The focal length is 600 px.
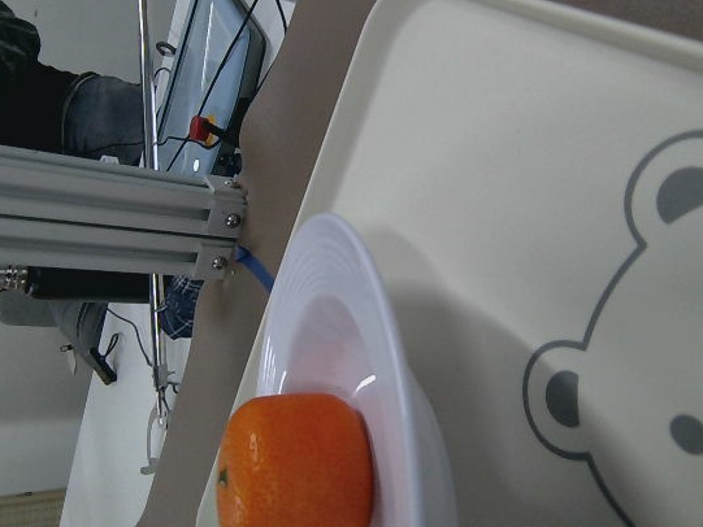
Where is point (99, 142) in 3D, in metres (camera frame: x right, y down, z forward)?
(-0.498, -0.240, 1.186)

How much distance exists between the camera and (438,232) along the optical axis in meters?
0.241

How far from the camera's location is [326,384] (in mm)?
254

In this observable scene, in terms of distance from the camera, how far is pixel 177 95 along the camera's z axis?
84.3 centimetres

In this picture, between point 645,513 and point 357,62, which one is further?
point 357,62

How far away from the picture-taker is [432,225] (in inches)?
9.65

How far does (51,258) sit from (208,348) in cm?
12.7

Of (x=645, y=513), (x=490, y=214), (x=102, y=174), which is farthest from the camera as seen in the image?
(x=102, y=174)

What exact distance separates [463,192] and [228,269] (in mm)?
224

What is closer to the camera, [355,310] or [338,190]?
[355,310]

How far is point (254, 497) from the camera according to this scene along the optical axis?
0.624 ft

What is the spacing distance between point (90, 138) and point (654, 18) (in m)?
1.202

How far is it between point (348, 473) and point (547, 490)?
63mm

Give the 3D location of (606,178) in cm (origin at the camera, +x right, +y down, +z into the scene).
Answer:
(7.7, -2.6, 18.0)

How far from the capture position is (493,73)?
223mm

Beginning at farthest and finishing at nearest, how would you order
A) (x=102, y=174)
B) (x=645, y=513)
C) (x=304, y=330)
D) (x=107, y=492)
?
(x=107, y=492) > (x=102, y=174) > (x=304, y=330) > (x=645, y=513)

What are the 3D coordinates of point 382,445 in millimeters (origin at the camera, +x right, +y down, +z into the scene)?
(11, 61, 204)

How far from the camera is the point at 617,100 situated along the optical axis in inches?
7.03

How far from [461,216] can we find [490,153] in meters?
0.026

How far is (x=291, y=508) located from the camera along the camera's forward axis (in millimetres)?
189

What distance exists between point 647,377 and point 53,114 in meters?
1.320

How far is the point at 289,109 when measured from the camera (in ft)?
1.183

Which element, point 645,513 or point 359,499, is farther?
point 359,499
